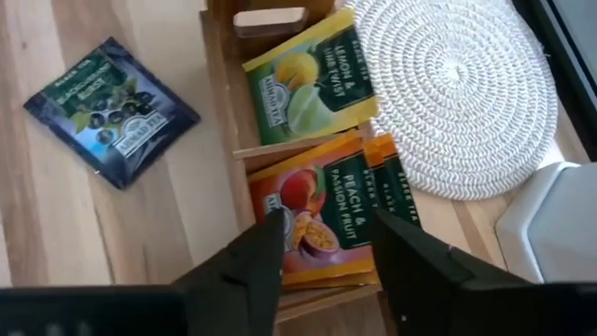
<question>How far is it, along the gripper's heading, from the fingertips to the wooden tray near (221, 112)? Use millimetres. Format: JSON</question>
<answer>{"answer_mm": 55}</answer>
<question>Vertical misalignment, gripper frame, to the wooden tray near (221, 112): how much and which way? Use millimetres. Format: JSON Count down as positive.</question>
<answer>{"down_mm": -29}</answer>
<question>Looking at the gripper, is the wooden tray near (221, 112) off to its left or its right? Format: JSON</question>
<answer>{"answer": "left"}</answer>
